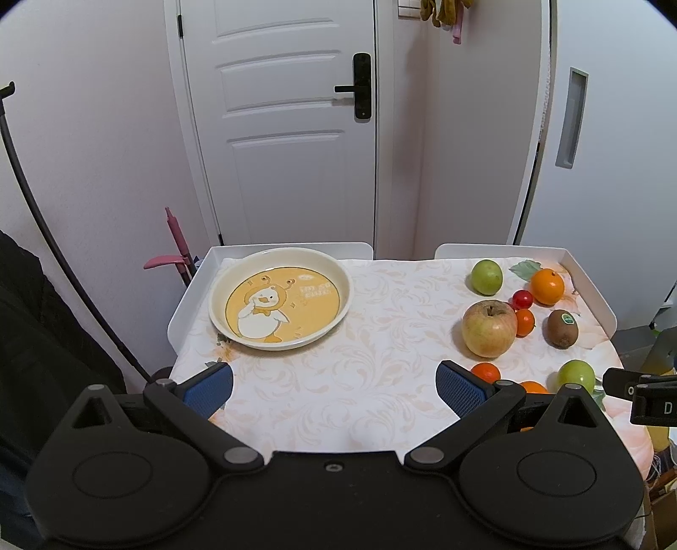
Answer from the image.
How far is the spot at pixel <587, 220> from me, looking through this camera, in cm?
51.5 cm
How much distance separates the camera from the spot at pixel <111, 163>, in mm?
716 mm
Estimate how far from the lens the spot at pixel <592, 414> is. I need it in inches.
2.6 in
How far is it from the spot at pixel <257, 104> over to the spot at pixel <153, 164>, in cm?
46.8 cm
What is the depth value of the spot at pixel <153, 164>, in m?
0.948 m
